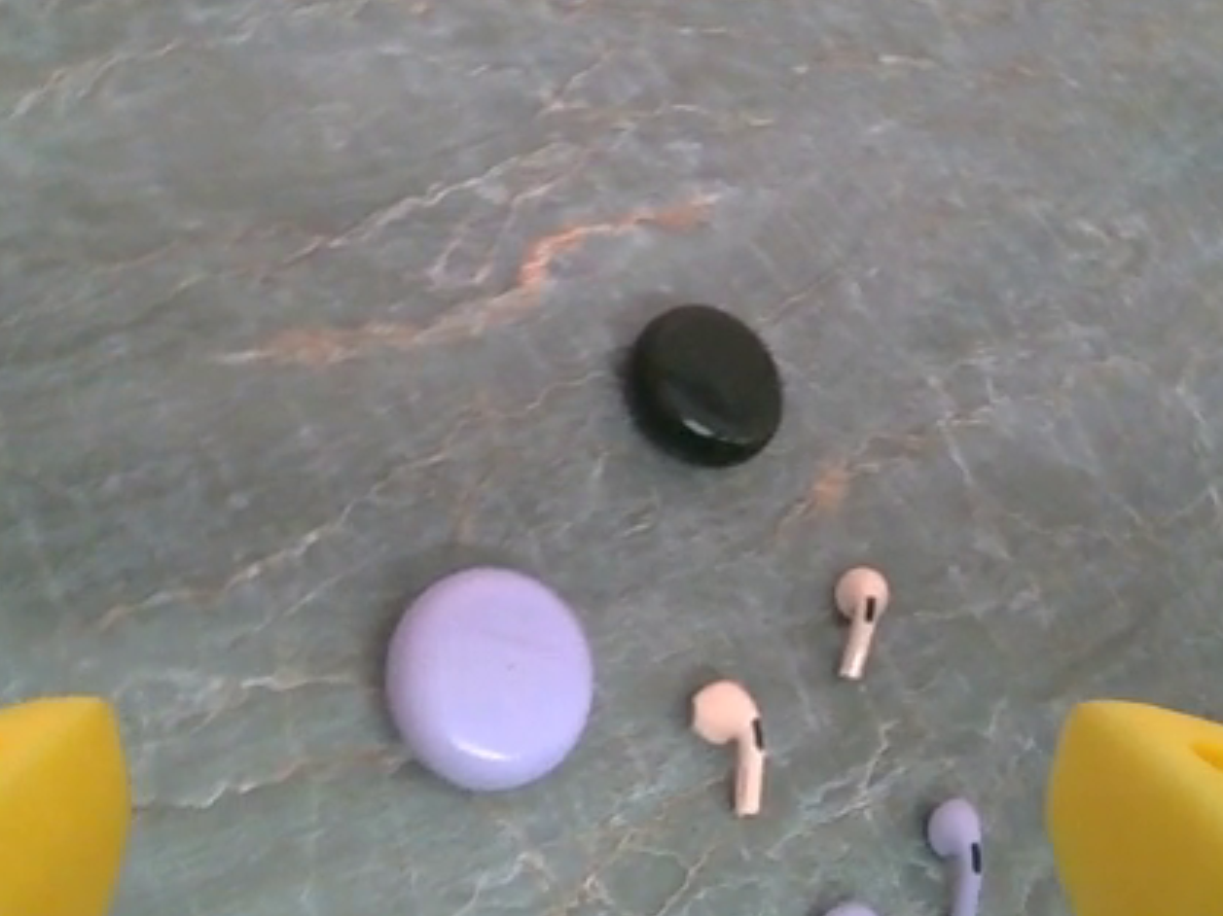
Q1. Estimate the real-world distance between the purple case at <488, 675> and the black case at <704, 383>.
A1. 0.109 m

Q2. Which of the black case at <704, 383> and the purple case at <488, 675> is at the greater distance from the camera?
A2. the black case

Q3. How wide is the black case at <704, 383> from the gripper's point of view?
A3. 0.048 m

